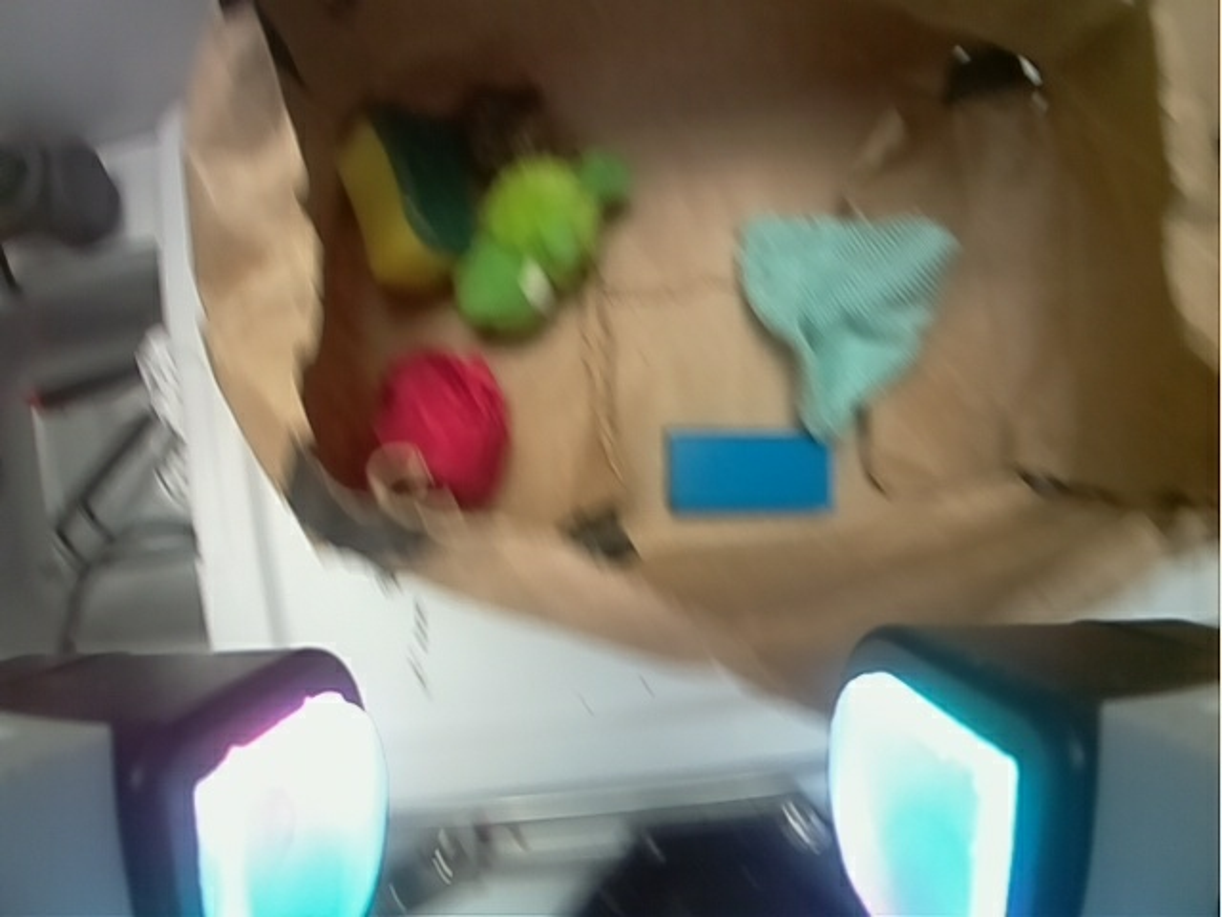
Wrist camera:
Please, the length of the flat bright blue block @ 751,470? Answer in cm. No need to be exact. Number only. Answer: 6
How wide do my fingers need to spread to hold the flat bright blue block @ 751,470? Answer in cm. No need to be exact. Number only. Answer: 3
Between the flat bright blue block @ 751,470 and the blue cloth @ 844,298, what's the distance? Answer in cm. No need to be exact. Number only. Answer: 7
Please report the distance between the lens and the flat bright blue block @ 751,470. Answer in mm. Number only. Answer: 237
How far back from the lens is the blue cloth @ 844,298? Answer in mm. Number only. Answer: 225
